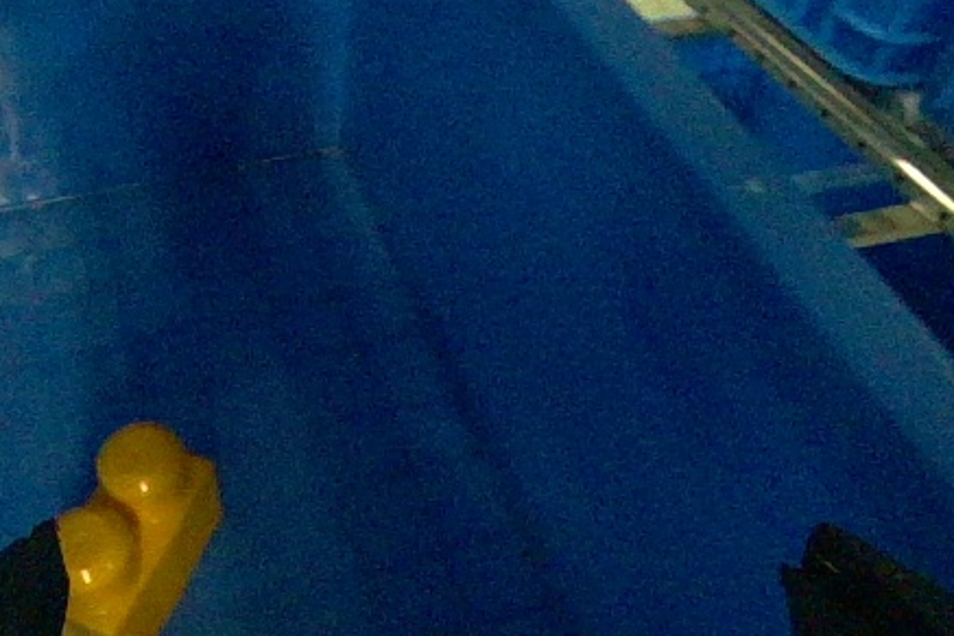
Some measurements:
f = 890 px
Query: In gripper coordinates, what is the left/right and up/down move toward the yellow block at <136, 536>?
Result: Left by 7 cm / down by 10 cm
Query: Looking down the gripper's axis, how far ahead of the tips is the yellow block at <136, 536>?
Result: ~12 cm
